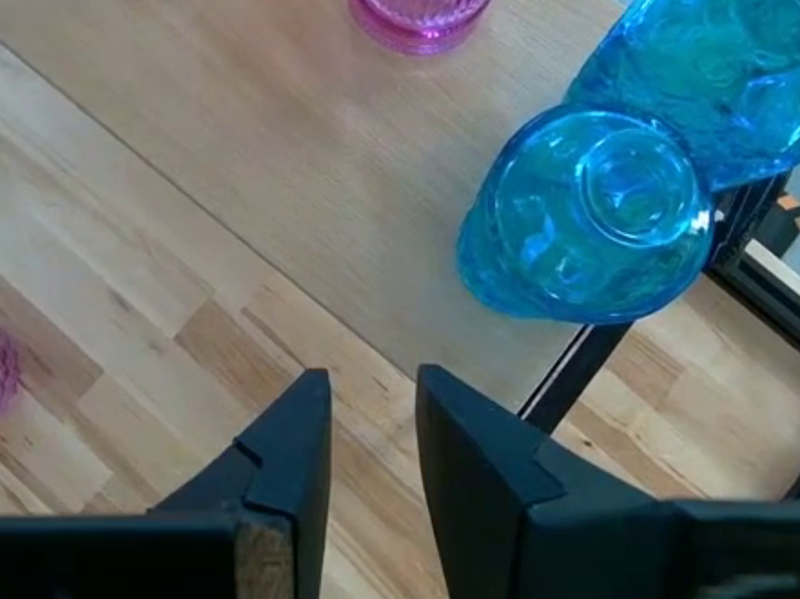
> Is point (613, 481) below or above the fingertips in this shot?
Point (613, 481) appears below the fingertips in the shot.
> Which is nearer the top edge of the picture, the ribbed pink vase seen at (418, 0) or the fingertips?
The ribbed pink vase seen at (418, 0) is nearer the top of the picture than the fingertips.
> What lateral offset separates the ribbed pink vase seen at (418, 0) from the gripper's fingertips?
My estimate is 3.0 centimeters right.
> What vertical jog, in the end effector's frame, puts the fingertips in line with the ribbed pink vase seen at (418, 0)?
Move the gripper 8.2 centimeters up.
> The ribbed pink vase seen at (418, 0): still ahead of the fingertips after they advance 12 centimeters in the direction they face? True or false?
True
